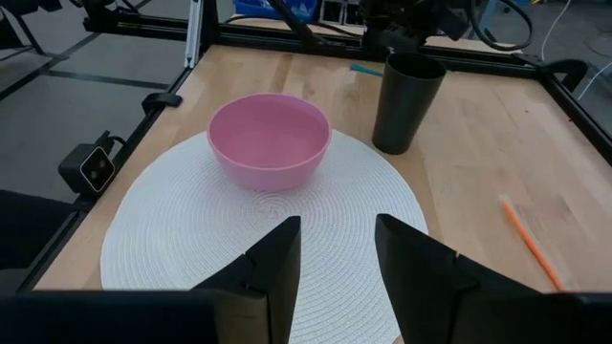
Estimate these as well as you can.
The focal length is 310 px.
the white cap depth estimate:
no white cap visible
black cup in view:
yes
pink bowl position in the image:
(271, 139)
